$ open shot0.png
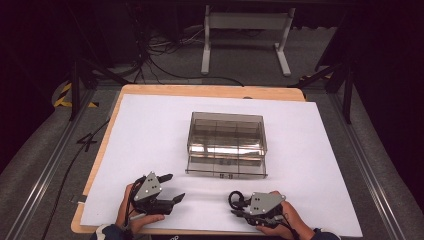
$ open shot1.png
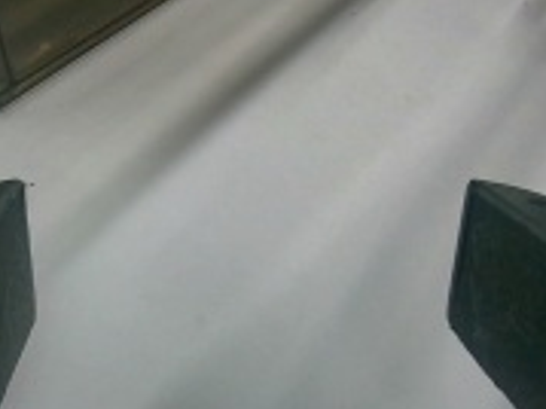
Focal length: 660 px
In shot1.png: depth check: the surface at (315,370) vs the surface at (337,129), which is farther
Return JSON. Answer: {"estimate": "surface at (337,129)"}
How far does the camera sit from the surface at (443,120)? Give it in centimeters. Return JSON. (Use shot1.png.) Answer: {"estimate_cm": 18.7}
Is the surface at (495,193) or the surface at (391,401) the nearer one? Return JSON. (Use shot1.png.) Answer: {"estimate": "surface at (495,193)"}
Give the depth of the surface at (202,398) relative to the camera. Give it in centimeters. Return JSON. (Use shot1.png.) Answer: {"estimate_cm": 12.5}
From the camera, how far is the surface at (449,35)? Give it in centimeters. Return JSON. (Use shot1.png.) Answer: {"estimate_cm": 21.5}
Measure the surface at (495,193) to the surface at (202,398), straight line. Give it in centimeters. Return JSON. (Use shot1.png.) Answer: {"estimate_cm": 6.4}
